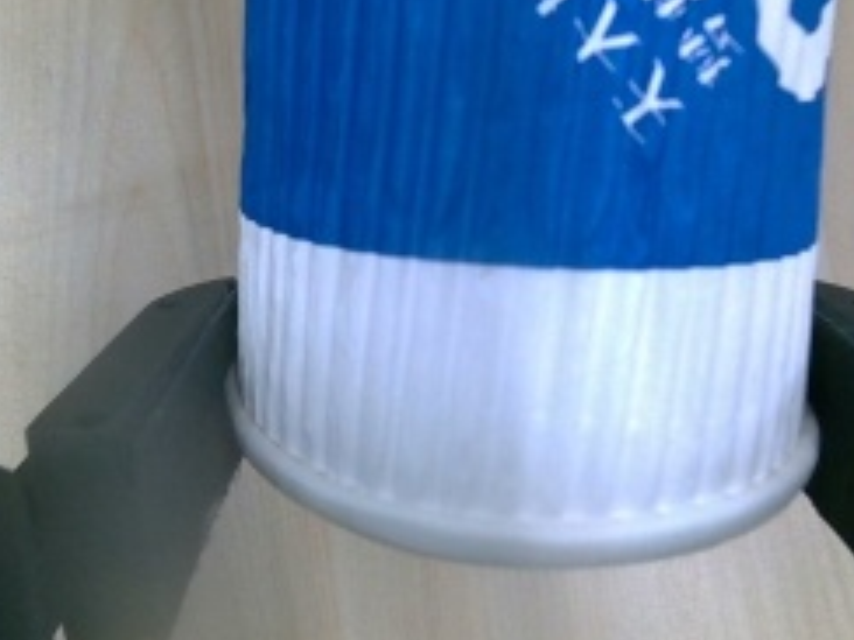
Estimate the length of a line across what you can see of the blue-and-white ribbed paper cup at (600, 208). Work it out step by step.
Physical span ~ 5.3 cm
Endpoints: (243, 195), (817, 217)
Span in the image = sqrt((817 - 243)**2 + (217 - 195)**2) = 574 px
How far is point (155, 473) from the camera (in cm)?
6.9
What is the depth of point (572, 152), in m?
0.060
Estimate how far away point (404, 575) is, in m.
0.164
